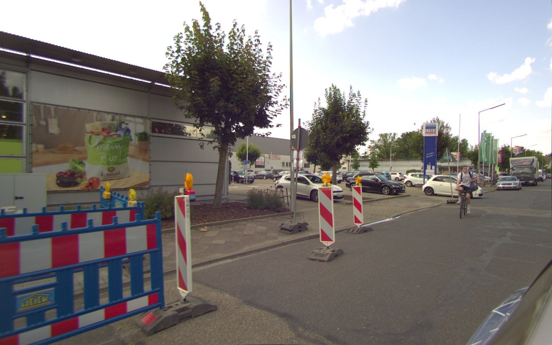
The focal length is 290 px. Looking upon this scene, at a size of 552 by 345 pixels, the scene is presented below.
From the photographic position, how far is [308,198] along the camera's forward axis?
15971 mm

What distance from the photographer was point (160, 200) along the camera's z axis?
8.40 metres

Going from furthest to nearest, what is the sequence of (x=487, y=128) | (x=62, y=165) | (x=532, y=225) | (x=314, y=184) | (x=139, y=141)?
(x=487, y=128)
(x=314, y=184)
(x=139, y=141)
(x=62, y=165)
(x=532, y=225)

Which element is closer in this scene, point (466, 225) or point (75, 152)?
point (466, 225)

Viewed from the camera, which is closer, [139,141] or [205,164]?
[139,141]

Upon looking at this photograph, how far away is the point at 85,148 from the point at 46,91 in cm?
207

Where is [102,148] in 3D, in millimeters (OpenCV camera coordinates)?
(-6235, -743, 10469)

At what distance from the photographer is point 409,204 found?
561 inches

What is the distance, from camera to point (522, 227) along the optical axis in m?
7.87

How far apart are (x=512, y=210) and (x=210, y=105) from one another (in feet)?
41.3

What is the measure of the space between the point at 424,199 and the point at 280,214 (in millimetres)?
10817

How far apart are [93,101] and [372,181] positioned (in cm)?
1757

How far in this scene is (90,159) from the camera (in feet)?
33.5

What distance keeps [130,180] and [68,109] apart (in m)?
3.12

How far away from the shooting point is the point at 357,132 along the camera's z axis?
55.3ft

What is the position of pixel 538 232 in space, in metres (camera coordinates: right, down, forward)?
(6.66, 1.53, 7.15)

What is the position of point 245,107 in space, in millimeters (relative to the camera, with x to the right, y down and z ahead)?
(-872, -1954, 9438)

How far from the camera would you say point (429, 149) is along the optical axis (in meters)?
26.5

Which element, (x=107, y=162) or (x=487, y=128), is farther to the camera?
(x=487, y=128)

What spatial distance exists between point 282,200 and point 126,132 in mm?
6492

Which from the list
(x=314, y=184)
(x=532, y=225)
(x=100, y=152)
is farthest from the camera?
(x=314, y=184)

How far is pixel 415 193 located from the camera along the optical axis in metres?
20.7

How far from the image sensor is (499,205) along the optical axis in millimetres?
13537
